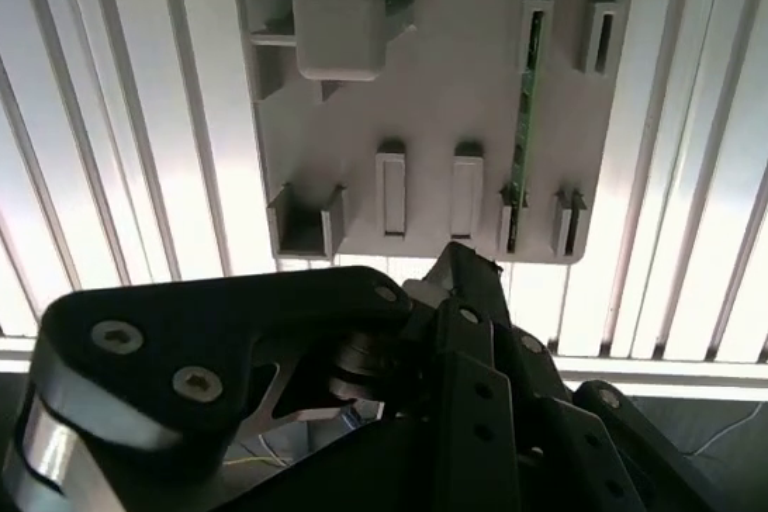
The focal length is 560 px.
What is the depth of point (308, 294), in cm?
10.4
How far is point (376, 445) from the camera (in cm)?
8.4
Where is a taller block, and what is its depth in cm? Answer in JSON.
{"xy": [339, 31], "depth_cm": 18.5}
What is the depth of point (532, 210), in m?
0.36
